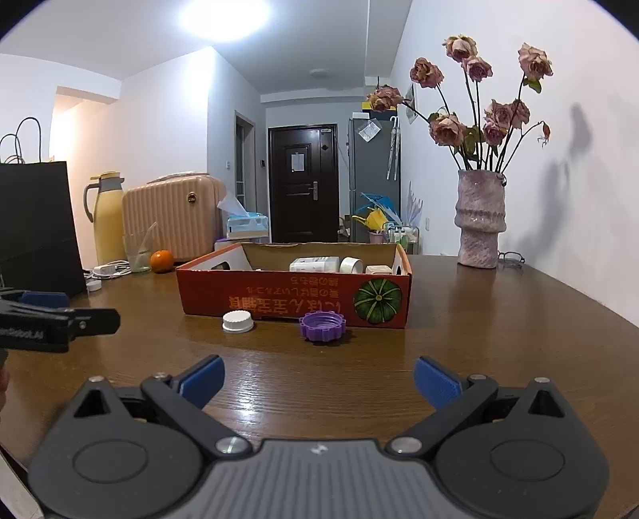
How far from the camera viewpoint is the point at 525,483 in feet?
0.12

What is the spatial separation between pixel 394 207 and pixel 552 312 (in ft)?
8.48

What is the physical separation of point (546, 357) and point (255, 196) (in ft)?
14.61

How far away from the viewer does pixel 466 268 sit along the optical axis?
25.58 inches

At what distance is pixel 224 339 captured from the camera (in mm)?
344

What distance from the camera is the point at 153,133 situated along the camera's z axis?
256.8cm

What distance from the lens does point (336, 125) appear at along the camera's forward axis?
14.334 feet

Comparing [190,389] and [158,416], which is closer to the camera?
[158,416]

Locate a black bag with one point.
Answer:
(36, 224)

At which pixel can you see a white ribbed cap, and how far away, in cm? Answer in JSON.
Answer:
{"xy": [238, 321], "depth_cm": 35.5}

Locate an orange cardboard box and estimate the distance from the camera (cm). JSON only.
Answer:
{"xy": [280, 300], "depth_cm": 37.7}

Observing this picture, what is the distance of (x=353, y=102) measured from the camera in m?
4.19

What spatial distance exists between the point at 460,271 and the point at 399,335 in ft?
1.20

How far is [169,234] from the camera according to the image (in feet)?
2.34

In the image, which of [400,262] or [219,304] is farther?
[400,262]

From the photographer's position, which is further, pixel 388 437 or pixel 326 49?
pixel 326 49

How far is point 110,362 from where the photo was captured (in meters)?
0.28

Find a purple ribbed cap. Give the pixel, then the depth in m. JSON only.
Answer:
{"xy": [322, 326], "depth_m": 0.328}

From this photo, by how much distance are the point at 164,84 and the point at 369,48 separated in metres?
2.27

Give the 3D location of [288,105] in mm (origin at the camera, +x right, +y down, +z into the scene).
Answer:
(-535, -3075, 4305)

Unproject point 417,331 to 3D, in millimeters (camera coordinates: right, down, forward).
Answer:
(119, 53, 351)
